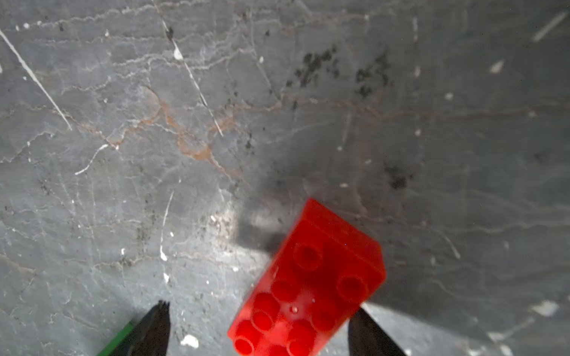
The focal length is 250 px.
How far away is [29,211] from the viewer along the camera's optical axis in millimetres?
148

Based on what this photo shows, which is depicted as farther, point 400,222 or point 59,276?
point 59,276

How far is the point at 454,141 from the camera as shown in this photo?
8.6cm

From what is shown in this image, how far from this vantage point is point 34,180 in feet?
0.456

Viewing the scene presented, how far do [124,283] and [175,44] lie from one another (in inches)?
5.03

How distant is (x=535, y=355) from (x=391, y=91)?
10.0 cm

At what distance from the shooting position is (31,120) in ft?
0.417

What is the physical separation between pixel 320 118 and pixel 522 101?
0.187 ft

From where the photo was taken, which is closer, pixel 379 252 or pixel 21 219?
pixel 379 252

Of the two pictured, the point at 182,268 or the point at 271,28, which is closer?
the point at 271,28

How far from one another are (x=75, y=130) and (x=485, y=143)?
6.88 inches

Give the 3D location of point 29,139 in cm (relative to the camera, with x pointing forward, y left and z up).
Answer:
(13.1, 14.6, 2.1)

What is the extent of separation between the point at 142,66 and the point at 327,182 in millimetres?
91

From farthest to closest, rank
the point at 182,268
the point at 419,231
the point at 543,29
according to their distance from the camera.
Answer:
the point at 182,268 > the point at 419,231 > the point at 543,29

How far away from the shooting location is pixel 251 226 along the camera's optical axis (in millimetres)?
112

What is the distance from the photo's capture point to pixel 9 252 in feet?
0.542

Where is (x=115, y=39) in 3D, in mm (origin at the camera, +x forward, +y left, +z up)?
(103, 74, 57)

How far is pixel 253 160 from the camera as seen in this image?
103mm

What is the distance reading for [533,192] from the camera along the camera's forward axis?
8.5 cm

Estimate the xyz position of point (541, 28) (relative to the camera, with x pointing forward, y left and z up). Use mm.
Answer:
(74, -68, 37)

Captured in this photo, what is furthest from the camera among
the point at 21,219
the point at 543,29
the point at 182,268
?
the point at 21,219

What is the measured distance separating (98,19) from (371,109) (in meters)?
0.119

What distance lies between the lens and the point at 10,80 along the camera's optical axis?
0.405ft
